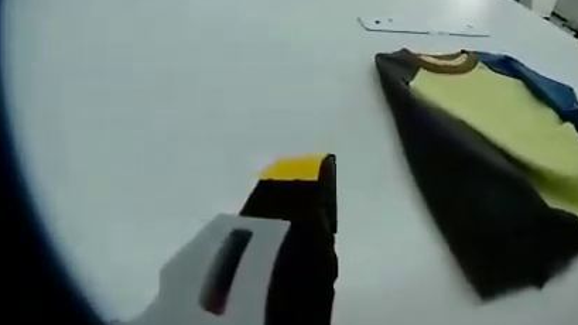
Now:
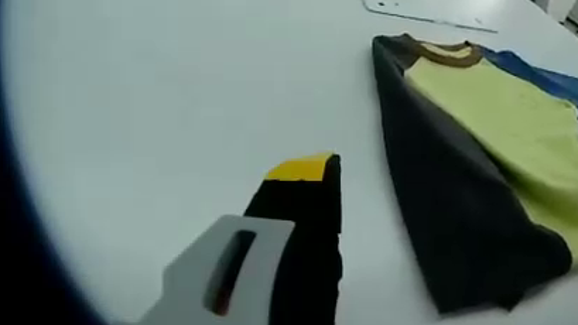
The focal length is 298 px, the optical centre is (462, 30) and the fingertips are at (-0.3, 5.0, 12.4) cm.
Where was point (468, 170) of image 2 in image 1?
[481, 164]
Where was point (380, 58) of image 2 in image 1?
[385, 73]
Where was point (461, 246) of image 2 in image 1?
[488, 232]
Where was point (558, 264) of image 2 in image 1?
out of view
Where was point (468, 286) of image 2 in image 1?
[501, 267]
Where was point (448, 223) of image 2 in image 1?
[473, 214]
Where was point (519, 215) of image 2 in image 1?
[536, 201]
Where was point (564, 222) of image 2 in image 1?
out of view
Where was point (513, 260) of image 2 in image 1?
[537, 241]
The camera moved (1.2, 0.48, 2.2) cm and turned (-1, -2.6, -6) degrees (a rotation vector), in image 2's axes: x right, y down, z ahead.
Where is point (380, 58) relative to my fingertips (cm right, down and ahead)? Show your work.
Same point in image 1: (385, 73)
Lens distortion: too large to triangulate
Depth ≈ 32.5 cm
Right of the camera ≈ -9.2 cm
Down from the camera ≈ 3.2 cm
From the fingertips = (right, down, depth) − fingertips = (-9.2, 3.2, 32.5) − (-0.3, 5.0, 12.4) = (-8.9, -1.8, 20.1) cm
Would closing now pinch that exact spot? no
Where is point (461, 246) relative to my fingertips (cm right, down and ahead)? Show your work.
Same point in image 1: (488, 232)
Lens distortion: significant, but it mostly cancels in the depth
Without the rotation = (488, 232) rotated by (1, 2.6, 6) degrees = (480, 227)
Shift in x = 480 − 461 = 19 px
Pixels from centre = 480 − 462 = 18 px
Depth = (focal length × move right − pixels from centre × move ahead) / shift = (298 × 1.2 − 18 × 2.2) / 19 = (357.6 − 39.6) / 19 = 318 / 19 = 16.7 cm
Right of the camera ≈ -0.1 cm
Down from the camera ≈ 15.0 cm
From the fingertips = (right, down, depth) − fingertips = (-0.1, 15.0, 16.7) − (-0.3, 5.0, 12.4) = (0.2, 10.0, 4.3) cm
Would closing now pinch that exact spot? no
